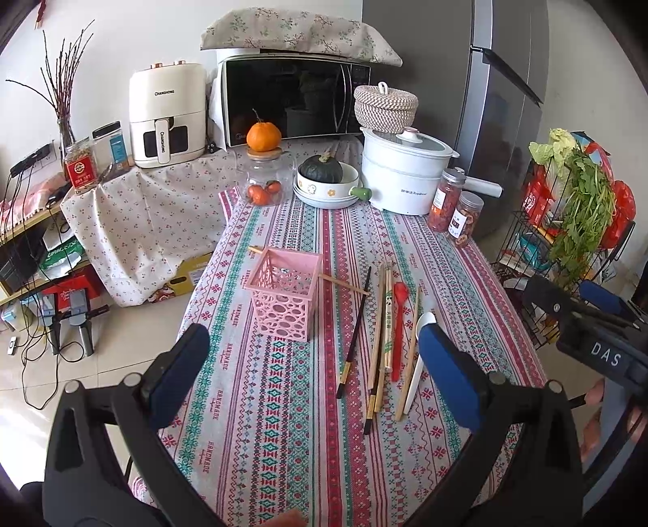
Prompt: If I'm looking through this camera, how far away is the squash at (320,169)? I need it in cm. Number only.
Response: 54.6

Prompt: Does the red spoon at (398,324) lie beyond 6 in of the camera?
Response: yes

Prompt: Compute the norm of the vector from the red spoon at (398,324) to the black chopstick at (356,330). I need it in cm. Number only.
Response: 6.9

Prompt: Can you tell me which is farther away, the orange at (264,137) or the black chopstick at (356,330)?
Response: orange

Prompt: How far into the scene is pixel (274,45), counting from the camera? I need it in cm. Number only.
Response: 44.5

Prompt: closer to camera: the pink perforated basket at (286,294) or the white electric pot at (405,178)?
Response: pink perforated basket

